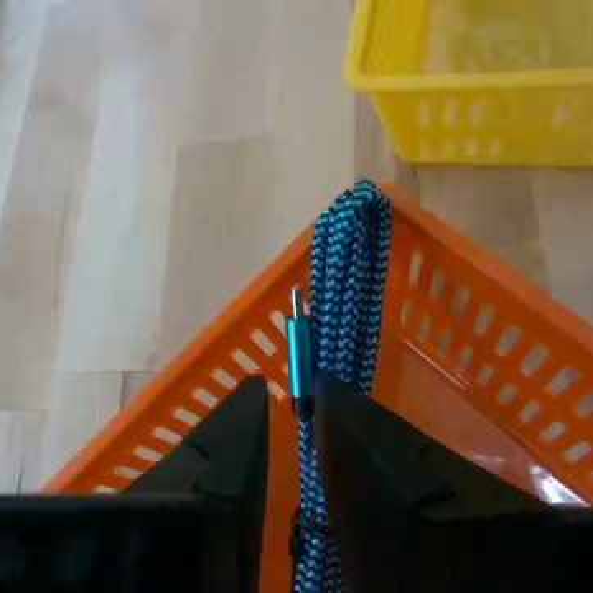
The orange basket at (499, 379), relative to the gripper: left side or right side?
The side of the gripper that the orange basket at (499, 379) is on is the right.
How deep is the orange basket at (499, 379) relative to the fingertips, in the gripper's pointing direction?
The orange basket at (499, 379) lies ahead of the gripper tips, along the gripper axis, by 0.021m.
